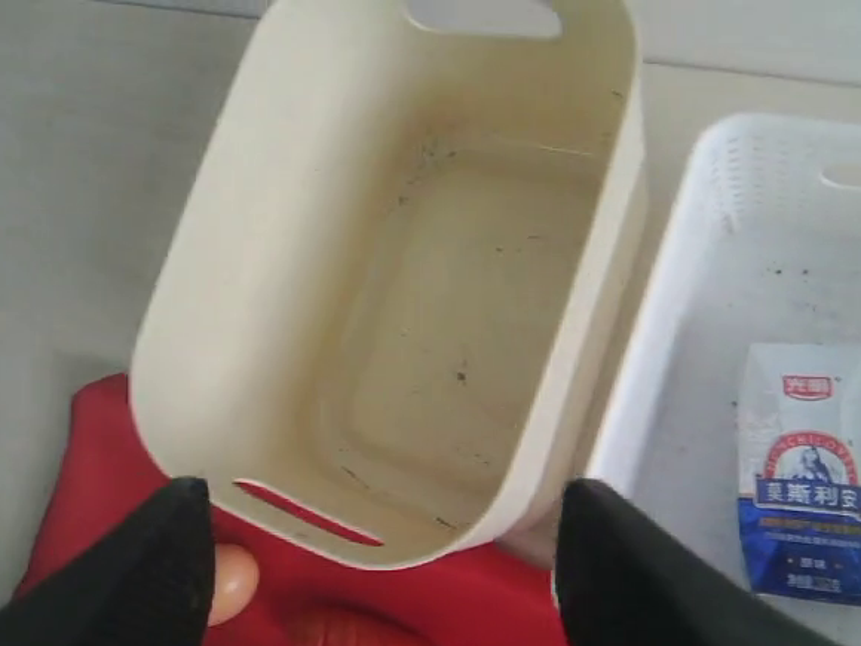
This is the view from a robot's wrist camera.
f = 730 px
how far till the fingertips are even with the basket @ column 380, row 315 31 cm.
